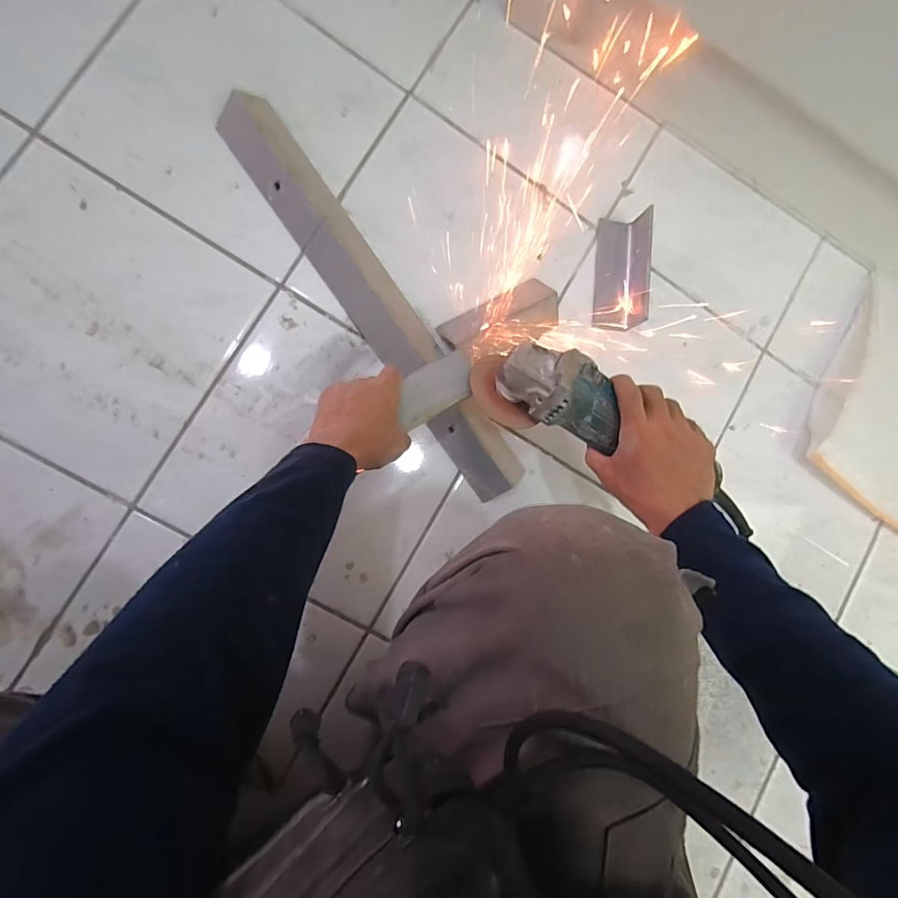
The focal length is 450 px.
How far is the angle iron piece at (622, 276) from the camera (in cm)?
59.9
